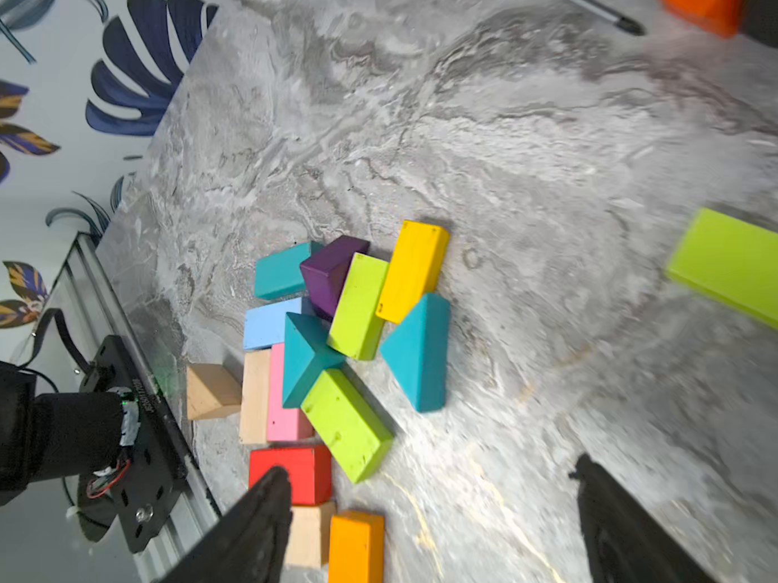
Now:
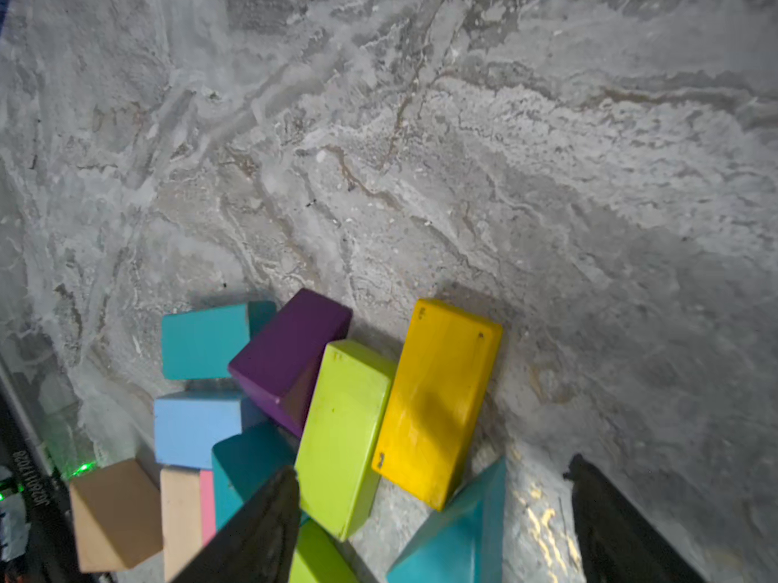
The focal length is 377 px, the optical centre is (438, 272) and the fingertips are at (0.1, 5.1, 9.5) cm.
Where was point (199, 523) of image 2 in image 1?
[268, 380]
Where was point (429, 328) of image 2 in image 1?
[409, 232]
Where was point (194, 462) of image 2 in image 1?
[268, 342]
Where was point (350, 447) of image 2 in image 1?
[363, 304]
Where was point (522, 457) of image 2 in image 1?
[457, 301]
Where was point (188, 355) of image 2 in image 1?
[270, 278]
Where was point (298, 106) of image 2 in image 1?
[347, 139]
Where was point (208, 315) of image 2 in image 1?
[286, 252]
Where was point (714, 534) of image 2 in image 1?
[549, 317]
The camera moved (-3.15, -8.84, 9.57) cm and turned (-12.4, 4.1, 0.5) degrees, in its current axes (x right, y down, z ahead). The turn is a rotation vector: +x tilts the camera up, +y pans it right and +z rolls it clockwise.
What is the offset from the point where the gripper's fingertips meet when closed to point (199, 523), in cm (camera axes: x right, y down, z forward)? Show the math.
Match in image 1: (268, 380)
Lens distortion: small
Without the rotation = (268, 380) rotated by (12.4, -4.1, -0.5) degrees = (242, 299)
Shift in y = 299 - 523 = -224 px
Pixels from centre = 299 - 272 = 27 px
Depth = (focal length * move down - pixels from centre * move ahead) / shift = (377 * (-8.84) - 27 * 9.57) / (-224) = (-3332.68 - 258.39) / (-224) = -3591.07 / (-224) = 16.0 cm
Right of the camera: about -10.1 cm
Down from the camera: about 10.0 cm
From the fingertips = (right, down, depth) - fingertips = (-10.1, 10.0, 16.0) - (0.1, 5.1, 9.5) = (-10.2, 4.9, 6.5) cm
Between the fingers? no
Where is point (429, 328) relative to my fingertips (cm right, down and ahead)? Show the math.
Match in image 1: (409, 232)
Lens distortion: small
Without the rotation = (409, 232) rotated by (12.4, -4.1, -0.5) degrees = (379, 146)
Shift in y = 146 - 328 = -182 px
Pixels from centre = 146 - 272 = -126 px
Depth = (focal length * move down - pixels from centre * move ahead) / shift = (377 * (-8.84) - (-126) * 9.57) / (-182) = (-3332.68 - (-1205.82)) / (-182) = -2126.86 / (-182) = 11.7 cm
Right of the camera = (x - centre x) * depth / focal length = (429 - 438) * 11.7 / 377 = -0.3 cm
Down from the camera = (y - centre y) * depth / focal length = (328 - 272) * 11.7 / 377 = 1.7 cm
From the fingertips = (right, down, depth) - fingertips = (-0.3, 1.7, 11.7) - (0.1, 5.1, 9.5) = (-0.4, -3.4, 2.2) cm
Between the fingers? no
